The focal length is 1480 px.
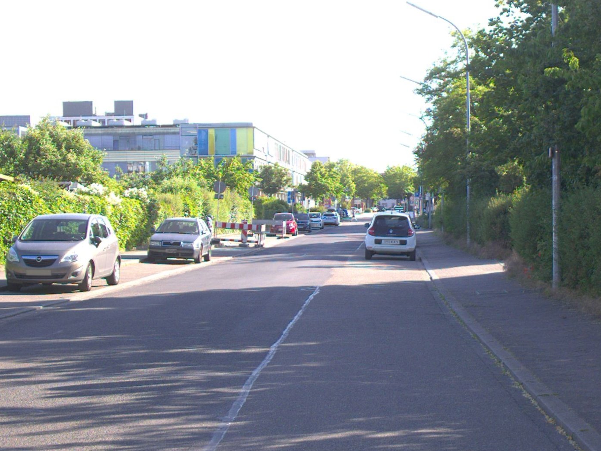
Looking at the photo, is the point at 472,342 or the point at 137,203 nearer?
the point at 472,342

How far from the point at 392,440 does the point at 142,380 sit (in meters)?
4.08

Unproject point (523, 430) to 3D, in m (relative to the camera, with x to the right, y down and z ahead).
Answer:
(1.52, 1.39, 10.07)

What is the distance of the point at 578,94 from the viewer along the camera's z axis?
23.4 m

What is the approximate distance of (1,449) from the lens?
30.9 feet

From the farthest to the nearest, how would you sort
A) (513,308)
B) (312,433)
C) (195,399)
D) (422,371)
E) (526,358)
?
(513,308)
(526,358)
(422,371)
(195,399)
(312,433)

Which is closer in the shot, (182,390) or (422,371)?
(182,390)

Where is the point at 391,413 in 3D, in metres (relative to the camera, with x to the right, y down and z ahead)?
(0.67, 1.37, 10.89)

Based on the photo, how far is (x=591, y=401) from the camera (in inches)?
447

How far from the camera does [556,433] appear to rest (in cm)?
1006

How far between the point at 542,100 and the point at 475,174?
3552cm

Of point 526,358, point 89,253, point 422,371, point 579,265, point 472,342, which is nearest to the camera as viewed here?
point 422,371

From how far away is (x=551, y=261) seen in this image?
2831 centimetres

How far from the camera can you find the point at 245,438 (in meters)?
9.85

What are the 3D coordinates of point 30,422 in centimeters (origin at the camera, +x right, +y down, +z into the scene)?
(-193, 140, 1062)

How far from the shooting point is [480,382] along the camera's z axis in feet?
42.2

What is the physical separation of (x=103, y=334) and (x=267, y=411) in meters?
7.13

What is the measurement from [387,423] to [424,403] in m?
1.03

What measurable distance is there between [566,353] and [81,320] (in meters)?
8.08

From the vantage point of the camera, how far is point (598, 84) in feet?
78.1

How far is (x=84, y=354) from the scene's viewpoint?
1555 cm

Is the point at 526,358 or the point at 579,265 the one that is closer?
the point at 526,358

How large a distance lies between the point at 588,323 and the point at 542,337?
168 cm
